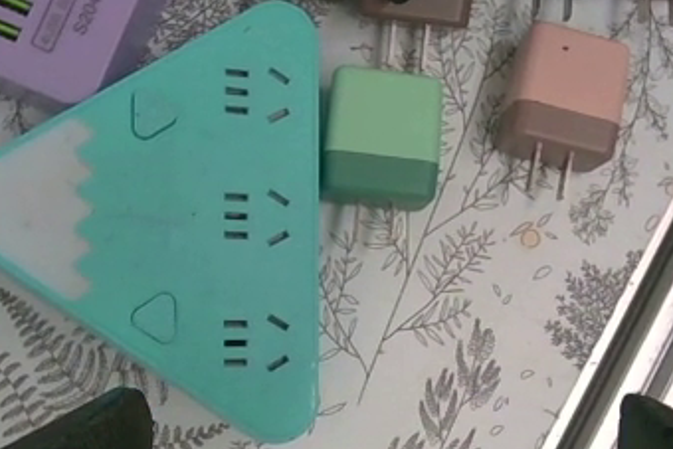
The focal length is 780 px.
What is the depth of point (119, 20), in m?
0.257
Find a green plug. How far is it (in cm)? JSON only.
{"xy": [383, 137], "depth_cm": 27.2}
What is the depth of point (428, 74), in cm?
30.3
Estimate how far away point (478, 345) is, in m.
0.302
